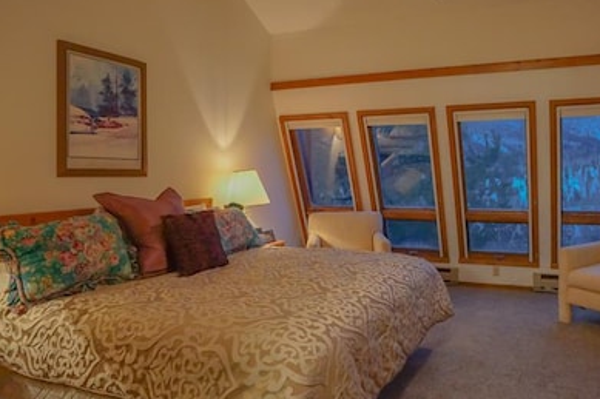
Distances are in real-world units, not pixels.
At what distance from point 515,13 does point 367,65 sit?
150cm

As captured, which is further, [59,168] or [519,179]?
[519,179]

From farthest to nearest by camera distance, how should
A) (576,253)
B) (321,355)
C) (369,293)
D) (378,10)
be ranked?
(378,10) → (576,253) → (369,293) → (321,355)

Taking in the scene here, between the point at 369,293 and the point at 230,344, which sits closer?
the point at 230,344

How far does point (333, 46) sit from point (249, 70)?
2.98 ft

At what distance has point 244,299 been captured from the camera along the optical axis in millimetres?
2311

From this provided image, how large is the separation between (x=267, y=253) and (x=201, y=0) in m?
2.33

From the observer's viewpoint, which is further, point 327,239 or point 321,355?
point 327,239

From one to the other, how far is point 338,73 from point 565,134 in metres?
2.33

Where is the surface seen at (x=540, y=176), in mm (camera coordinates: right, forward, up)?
(2301, 4377, 217)

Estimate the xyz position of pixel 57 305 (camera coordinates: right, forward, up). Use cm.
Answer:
(-108, 245, -47)

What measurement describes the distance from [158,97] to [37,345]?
2095mm

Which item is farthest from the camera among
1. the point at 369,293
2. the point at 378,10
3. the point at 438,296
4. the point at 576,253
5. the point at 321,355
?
the point at 378,10

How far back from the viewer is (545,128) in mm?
4213

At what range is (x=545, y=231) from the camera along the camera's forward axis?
4499 millimetres

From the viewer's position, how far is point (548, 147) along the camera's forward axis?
4.26 m

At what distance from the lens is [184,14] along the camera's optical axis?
13.5 feet

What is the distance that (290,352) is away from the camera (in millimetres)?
1794

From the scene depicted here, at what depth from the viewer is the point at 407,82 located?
465 cm

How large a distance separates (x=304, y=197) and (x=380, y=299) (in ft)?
10.9

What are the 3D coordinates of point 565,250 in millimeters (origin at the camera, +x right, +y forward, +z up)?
(2155, 3736, -418)

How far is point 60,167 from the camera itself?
3.25 meters

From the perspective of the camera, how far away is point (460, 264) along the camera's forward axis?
5033mm
